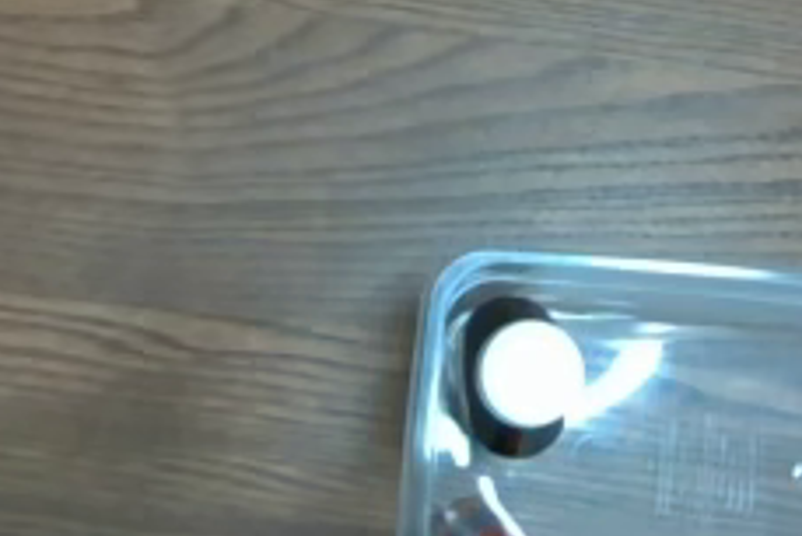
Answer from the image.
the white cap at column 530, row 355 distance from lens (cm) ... 32.1
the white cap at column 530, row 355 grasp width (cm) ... 3.0
